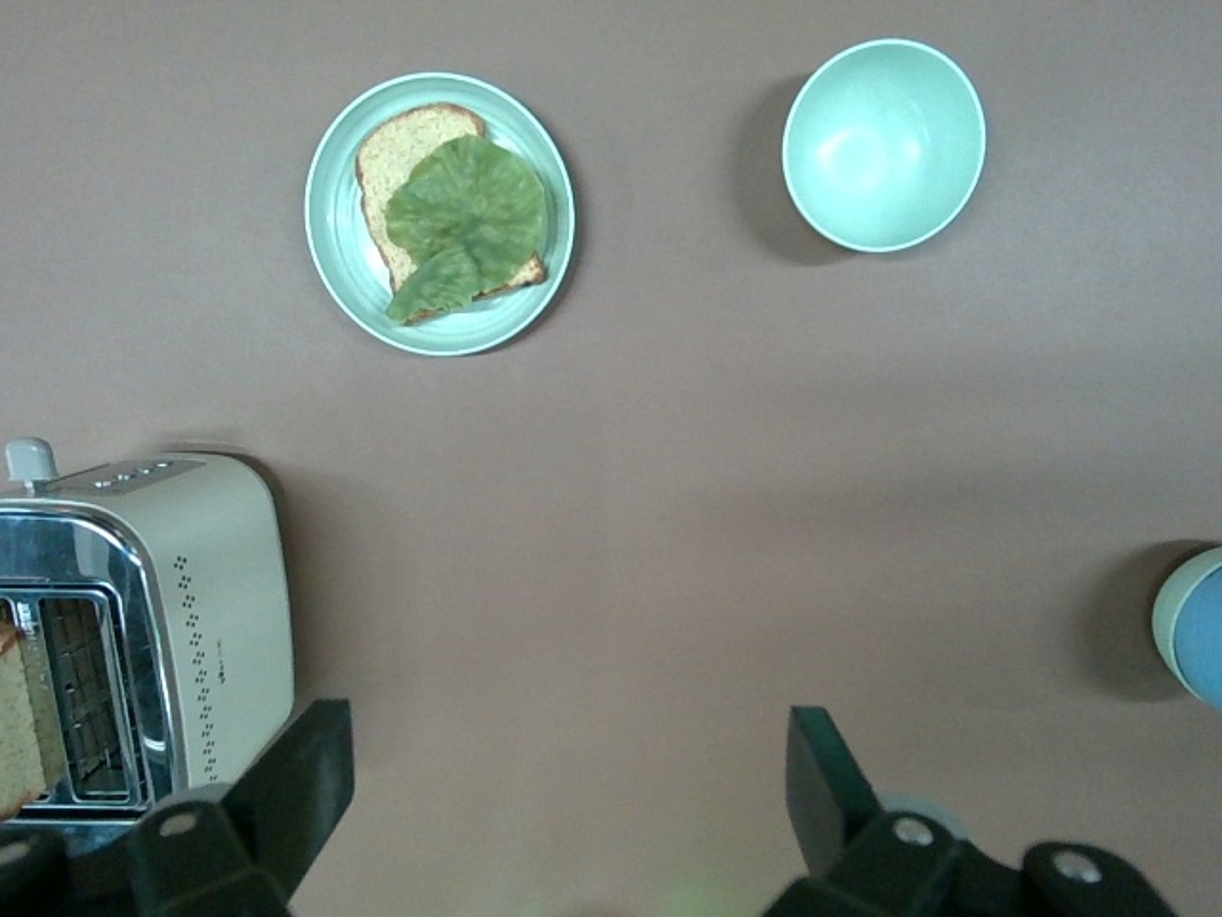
Question: Turn this picture through a full turn: is the green plate at (350, 266) then on the right or left of it?
A. left
B. right
Answer: A.

Question: Could the gripper sweep through the whole left half of the photo and hit the green plate at (350, 266)?
A. yes
B. no
Answer: A.

